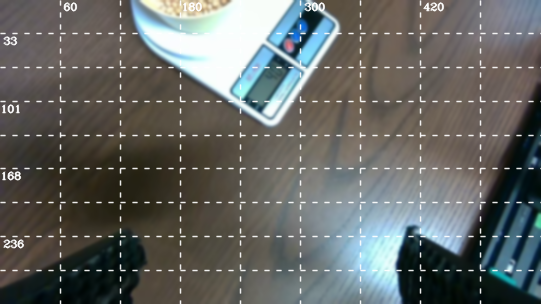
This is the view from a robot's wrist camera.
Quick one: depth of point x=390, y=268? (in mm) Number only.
292
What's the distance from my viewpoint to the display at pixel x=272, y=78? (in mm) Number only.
302
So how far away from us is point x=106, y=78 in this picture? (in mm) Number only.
312
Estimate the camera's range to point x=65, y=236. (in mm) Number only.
282
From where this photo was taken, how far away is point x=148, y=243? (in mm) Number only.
284
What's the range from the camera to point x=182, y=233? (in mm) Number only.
288
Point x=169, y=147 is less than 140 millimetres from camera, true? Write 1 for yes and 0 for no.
0
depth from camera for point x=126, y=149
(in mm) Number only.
300
